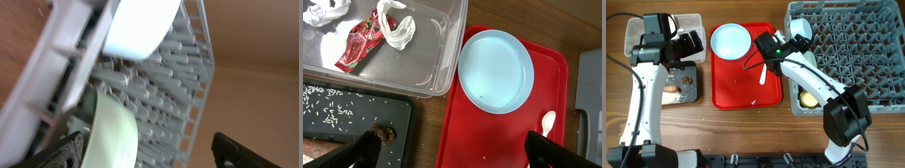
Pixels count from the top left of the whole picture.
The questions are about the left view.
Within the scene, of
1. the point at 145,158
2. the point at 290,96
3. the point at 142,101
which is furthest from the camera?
the point at 290,96

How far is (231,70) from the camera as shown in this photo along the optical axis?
69.8 centimetres

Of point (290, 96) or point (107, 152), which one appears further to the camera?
point (290, 96)

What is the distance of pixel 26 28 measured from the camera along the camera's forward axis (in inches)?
6.18

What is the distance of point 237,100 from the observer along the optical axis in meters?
0.646

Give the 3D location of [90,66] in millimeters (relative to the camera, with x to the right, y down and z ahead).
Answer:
(-43, -13, 114)

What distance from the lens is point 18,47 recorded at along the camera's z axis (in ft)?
0.507

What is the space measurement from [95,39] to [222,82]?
2.297 ft

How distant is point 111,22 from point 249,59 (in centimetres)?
66.1

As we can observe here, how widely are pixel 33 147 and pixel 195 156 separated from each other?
643 millimetres

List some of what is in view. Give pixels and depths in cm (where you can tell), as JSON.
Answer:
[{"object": "pale green bowl", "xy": [114, 135]}, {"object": "white cup", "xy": [140, 23], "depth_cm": 13.0}]

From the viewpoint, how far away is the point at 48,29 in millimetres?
142

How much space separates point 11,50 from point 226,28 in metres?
0.535

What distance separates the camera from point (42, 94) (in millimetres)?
127

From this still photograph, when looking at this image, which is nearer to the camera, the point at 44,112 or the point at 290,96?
the point at 44,112

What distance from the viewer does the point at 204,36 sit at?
396 mm

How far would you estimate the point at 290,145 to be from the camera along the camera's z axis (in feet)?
1.730

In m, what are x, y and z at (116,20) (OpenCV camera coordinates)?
(-0.025, -0.051, 0.121)
